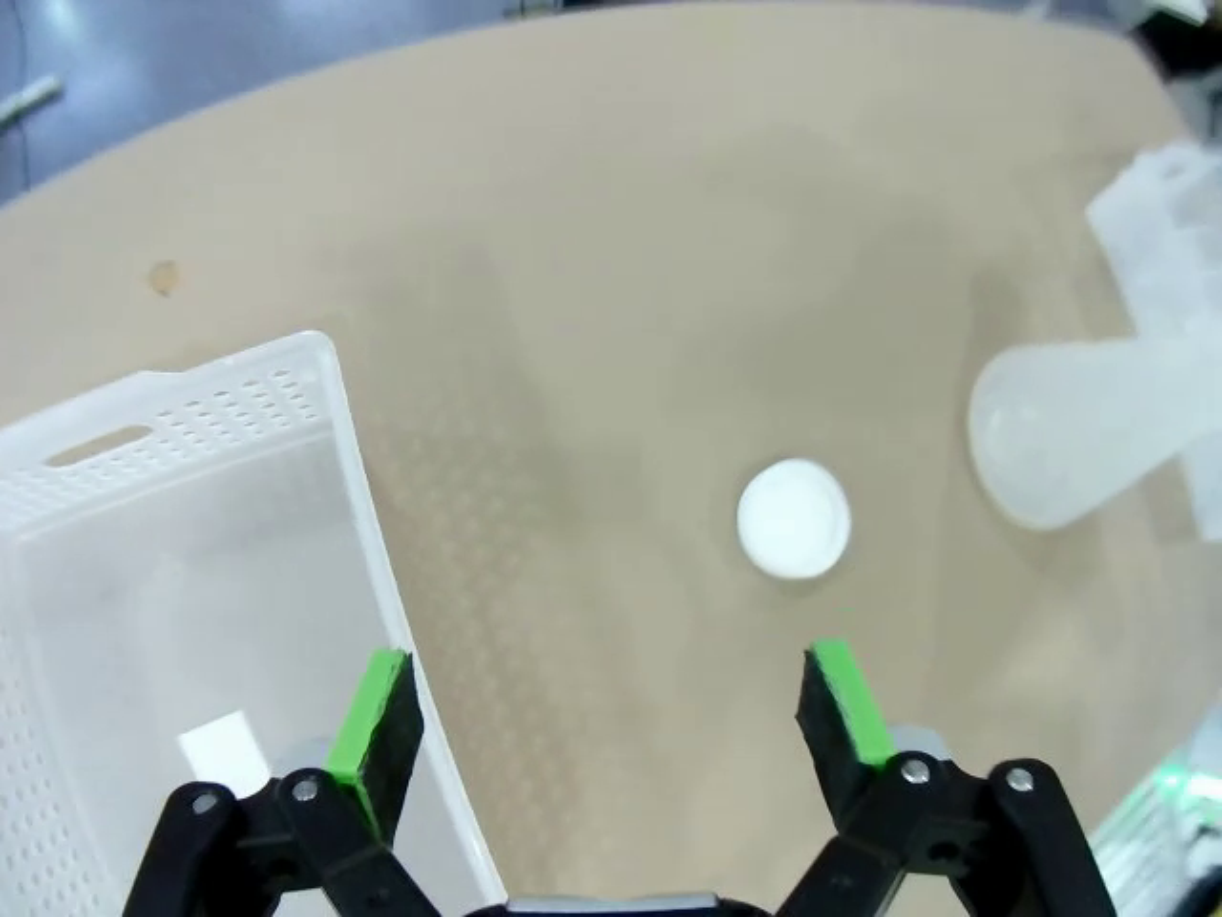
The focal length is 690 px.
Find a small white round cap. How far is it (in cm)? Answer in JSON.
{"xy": [797, 518], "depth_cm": 31.4}
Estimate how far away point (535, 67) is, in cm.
34.2
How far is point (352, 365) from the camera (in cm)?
29.3
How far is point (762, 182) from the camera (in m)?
0.353
